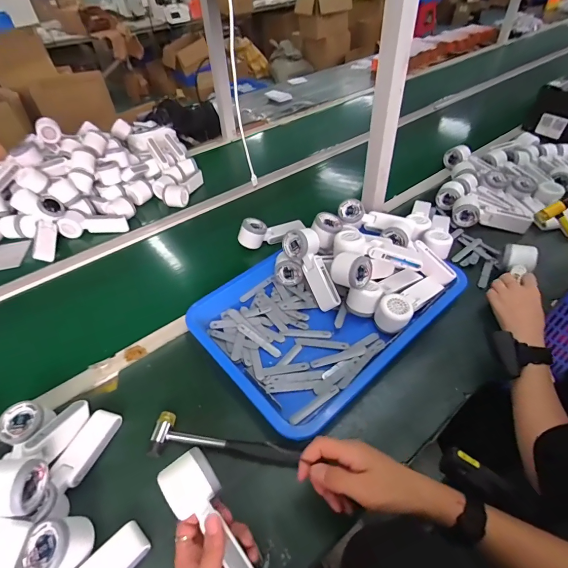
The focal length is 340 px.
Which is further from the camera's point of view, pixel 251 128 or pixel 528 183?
pixel 251 128

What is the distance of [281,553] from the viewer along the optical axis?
15.97 inches

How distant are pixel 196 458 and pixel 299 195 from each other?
1584mm

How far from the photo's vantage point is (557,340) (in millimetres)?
1257

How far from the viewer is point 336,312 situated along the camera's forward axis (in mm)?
650

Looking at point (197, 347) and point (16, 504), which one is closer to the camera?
point (16, 504)

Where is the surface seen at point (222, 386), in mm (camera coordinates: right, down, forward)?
(-103, 172, 556)

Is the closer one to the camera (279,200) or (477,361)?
(477,361)

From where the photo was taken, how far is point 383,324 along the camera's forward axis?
61.1cm

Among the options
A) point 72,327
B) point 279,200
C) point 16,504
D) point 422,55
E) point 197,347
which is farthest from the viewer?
point 422,55

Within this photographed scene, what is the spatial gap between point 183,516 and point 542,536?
385mm

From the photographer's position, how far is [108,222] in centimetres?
89.9

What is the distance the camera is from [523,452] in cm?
46.7

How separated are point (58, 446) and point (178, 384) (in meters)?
0.18

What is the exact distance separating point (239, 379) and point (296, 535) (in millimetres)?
218

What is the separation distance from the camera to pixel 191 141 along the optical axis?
1338 mm

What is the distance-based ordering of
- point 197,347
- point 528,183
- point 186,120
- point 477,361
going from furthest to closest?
point 186,120, point 528,183, point 197,347, point 477,361

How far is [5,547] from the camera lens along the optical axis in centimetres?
35.6

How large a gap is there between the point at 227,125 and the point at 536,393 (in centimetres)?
126.3

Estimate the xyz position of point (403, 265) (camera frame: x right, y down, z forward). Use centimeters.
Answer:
(22.5, -3.4, 64.1)

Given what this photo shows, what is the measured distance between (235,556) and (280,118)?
1472 millimetres

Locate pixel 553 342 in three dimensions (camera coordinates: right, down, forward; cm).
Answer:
(101.3, 22.3, 127.7)

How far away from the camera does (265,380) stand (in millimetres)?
556
